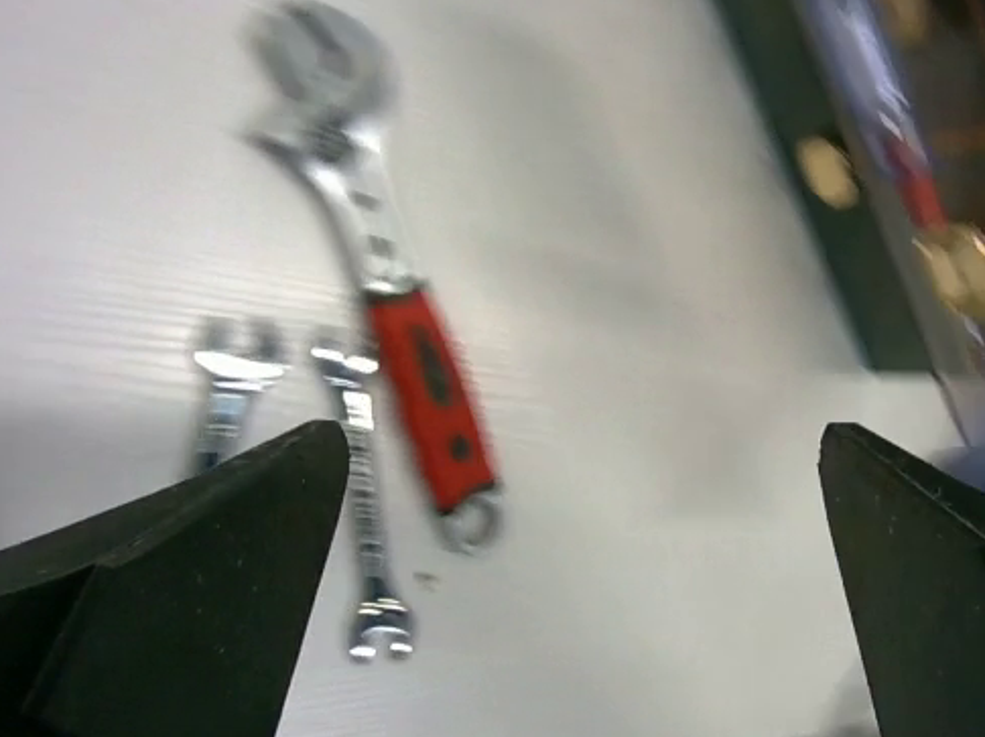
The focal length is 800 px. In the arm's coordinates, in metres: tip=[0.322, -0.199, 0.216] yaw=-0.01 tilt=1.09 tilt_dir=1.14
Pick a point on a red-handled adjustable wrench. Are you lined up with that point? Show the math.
Red-handled adjustable wrench: pixel (319, 55)
Spot straight below the gripper: (271, 420)
Error right in the picture ≈ 0.011 m
Error up in the picture ≈ 0.150 m
Picture right, in the arm's axes = (cos(yaw), sin(yaw)) = (cos(-0.01), sin(-0.01)) = (1.000, -0.010)
Picture up, in the arm's axes = (-sin(yaw), cos(yaw)) = (0.010, 1.000)
Move = error right · picture right + error up · picture up = 0.011 · (1.000, -0.010) + 0.150 · (0.010, 1.000) = (0.012, 0.150) m
Goal = tip + move = (0.322, -0.199) + (0.012, 0.150) = (0.334, -0.049) m
Distance to move = √(0.012² + 0.150²) = 0.150 m
Lined up (within 0.02 m)? 0.150 ≥ 0.02, so no
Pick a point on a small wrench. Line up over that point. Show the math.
Small wrench: pixel (384, 616)
Spot straight below the gripper: (271, 420)
Error right in the picture ≈ 0.050 m
Error up in the picture ≈ -0.087 m
Picture right, in the arm's axes = (cos(yaw), sin(yaw)) = (cos(-0.01), sin(-0.01)) = (1.000, -0.010)
Picture up, in the arm's axes = (-sin(yaw), cos(yaw)) = (0.010, 1.000)
Move = error right · picture right + error up · picture up = 0.050 · (1.000, -0.010) + (-0.087) · (0.010, 1.000) = (0.049, -0.087) m
Goal = tip + move = (0.322, -0.199) + (0.049, -0.087) = (0.371, -0.286) m
Distance to move = √(0.049² + (-0.087)²) = 0.100 m
Already lined up (within 0.02 m)? 0.100 ≥ 0.02, so no
